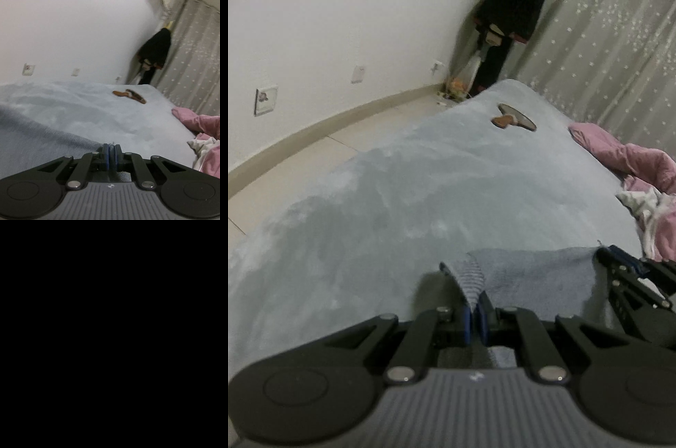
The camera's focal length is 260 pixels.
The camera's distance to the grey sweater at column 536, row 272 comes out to 19.5 centimetres.
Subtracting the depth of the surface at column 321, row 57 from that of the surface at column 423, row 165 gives -45.5 centimetres.
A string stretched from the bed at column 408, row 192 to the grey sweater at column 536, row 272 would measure 13.7 centimetres.
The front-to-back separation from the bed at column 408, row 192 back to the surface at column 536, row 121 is 55.2 centimetres.
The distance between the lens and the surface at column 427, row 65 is 158.8 centimetres.
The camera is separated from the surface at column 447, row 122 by 41.8 centimetres.
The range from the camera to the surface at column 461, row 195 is 27.8 centimetres.
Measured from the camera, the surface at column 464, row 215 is 25.9 centimetres away.
